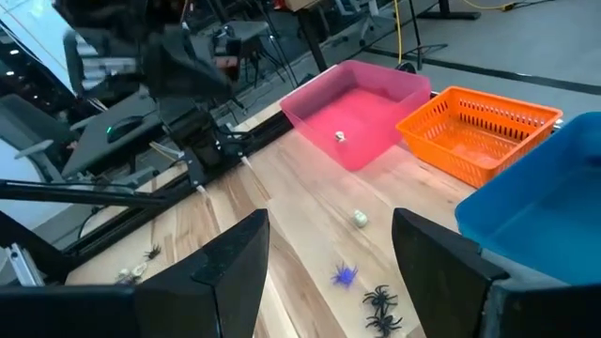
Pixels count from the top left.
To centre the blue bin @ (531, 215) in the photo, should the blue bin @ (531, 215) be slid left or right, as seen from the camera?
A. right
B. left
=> B. left
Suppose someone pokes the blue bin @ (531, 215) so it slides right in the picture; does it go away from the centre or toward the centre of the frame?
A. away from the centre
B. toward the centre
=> A. away from the centre
